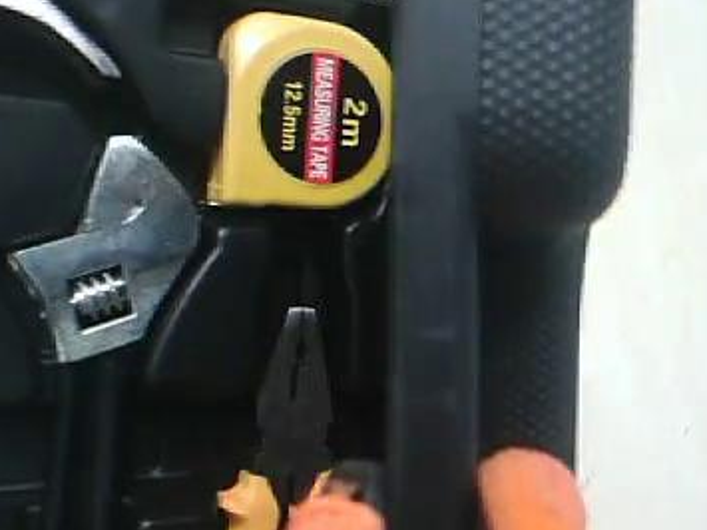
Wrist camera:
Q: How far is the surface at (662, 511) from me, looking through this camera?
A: 0.409 m
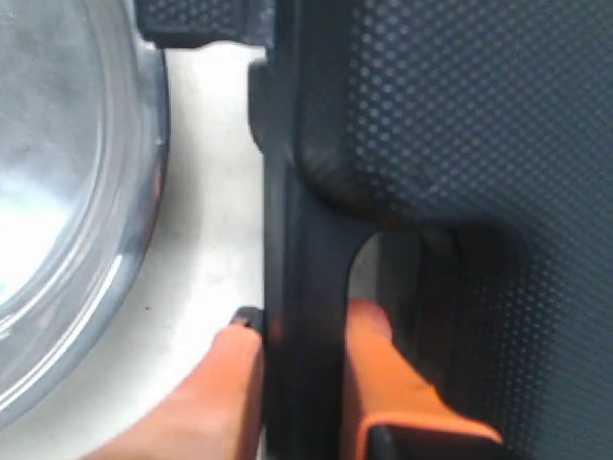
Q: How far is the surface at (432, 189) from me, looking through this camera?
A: 0.075 m
